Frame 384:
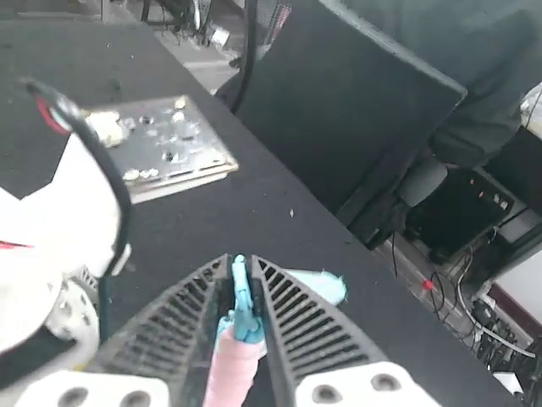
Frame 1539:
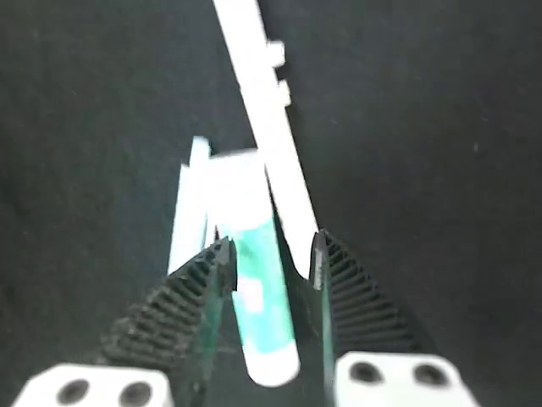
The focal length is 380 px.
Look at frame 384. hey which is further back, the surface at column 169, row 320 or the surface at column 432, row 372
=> the surface at column 432, row 372
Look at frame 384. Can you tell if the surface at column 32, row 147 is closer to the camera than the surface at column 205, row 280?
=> no
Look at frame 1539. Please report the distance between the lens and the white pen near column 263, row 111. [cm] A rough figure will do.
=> 13 cm
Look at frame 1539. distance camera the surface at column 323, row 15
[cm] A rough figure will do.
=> 13 cm
